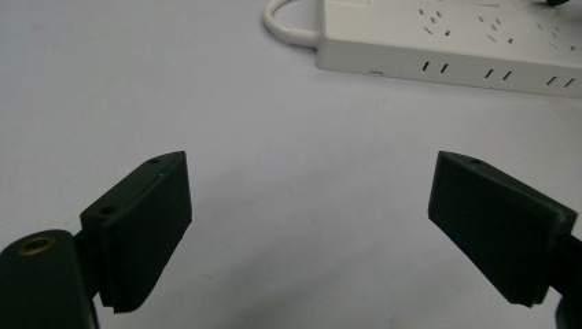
Q: Tell me how far into the scene the surface at 374,44 sits, measured from the camera. Report lengths in centimetres. Roughly is fine.
A: 19 cm
Q: How much farther than the surface at 63,228 is the surface at 358,162 from the camera? Report lengths in centimetres. Roughly is fine.
A: 4 cm
Q: Is the surface at 173,195 nearer to the camera than the surface at 439,82, or the other way round?
A: The surface at 173,195
Q: What's the camera's distance to the surface at 195,56? Report lengths in centimetres. Roughly is fine.
A: 19 cm
Q: Find the distance between the surface at 452,40 and the camera. Report lengths in centimetres. Roughly is fine.
A: 19 cm
Q: how far the surface at 452,40 from the surface at 439,82
Report lengths in centimetres. Roughly is fine.
A: 3 cm
Q: Find the distance between the surface at 358,162 and the surface at 63,228. Report lengths in centimetres. Roughly is fine.
A: 14 cm
